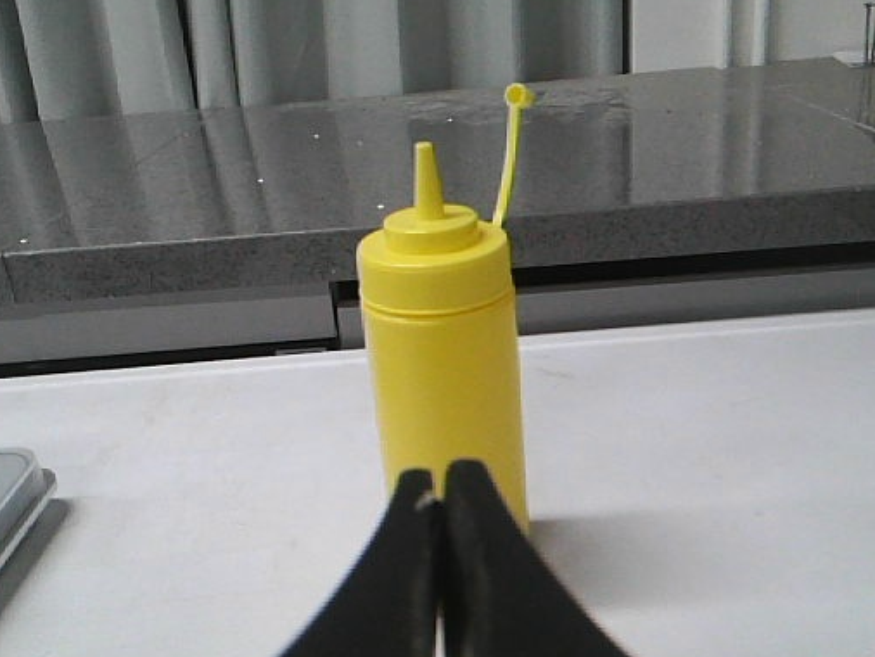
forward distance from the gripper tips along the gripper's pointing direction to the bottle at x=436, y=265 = 19.8 centimetres
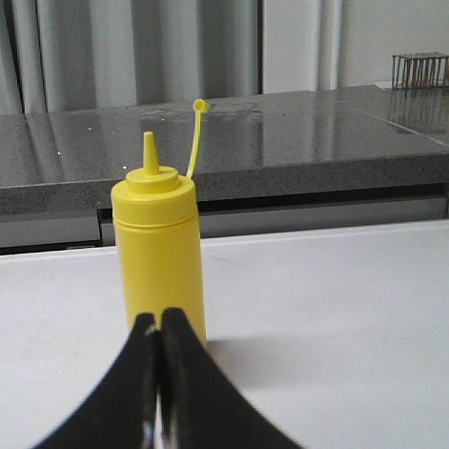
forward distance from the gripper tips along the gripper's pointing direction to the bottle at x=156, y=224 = 19.5 centimetres
